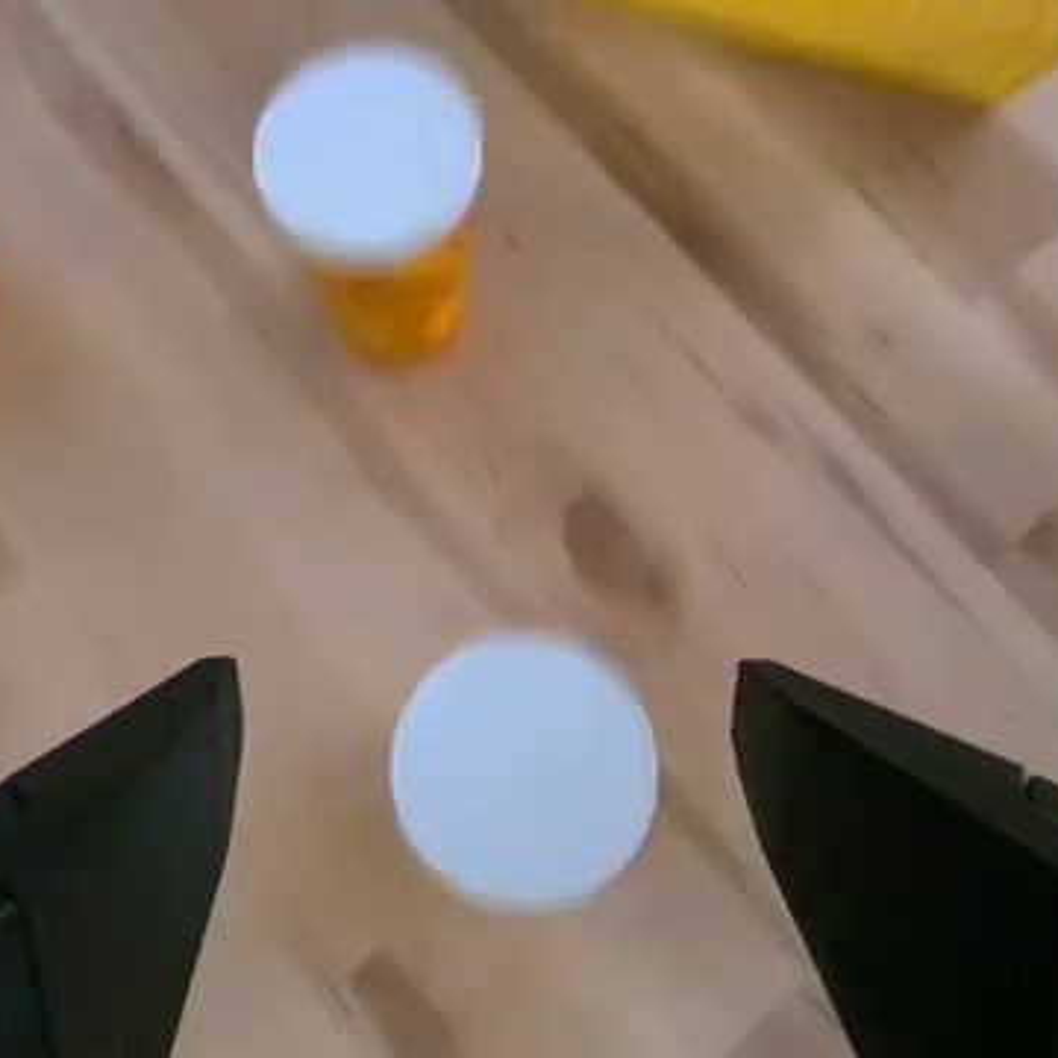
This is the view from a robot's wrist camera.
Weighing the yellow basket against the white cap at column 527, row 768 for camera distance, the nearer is the white cap.
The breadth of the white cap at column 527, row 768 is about 4.4 cm.
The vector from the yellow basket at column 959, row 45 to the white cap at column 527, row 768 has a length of 19.8 cm.
